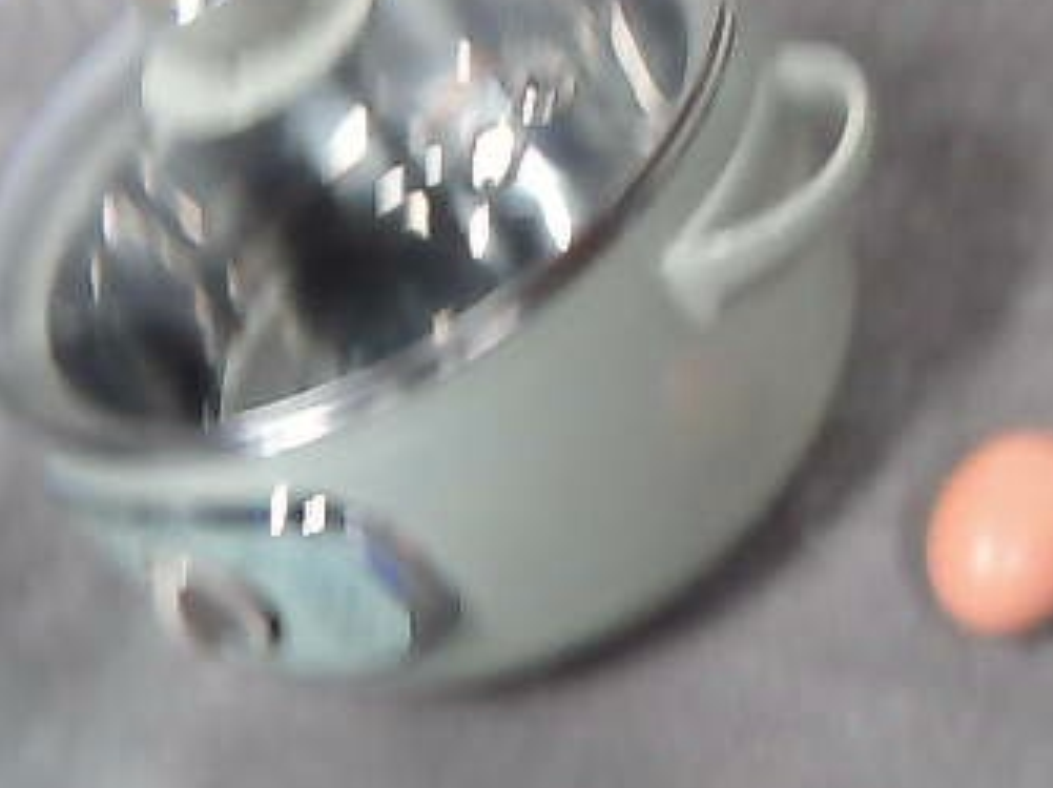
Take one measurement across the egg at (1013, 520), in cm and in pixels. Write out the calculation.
True span: about 5.4 cm
Edge pixels: (1013, 433), (1013, 635)
Apparent span = 635 - 433 = 202 px
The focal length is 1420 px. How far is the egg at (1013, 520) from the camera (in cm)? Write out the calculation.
Distance = focal length * true span / apparent span = 1420 * 5.4 / 202 = 38.0 cm
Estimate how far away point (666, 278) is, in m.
0.34
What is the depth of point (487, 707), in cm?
43.9
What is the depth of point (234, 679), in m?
0.48
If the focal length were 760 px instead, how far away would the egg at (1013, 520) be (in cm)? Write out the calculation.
Distance = focal length * true span / apparent span = 760 * 5.4 / 202 = 20.3 cm
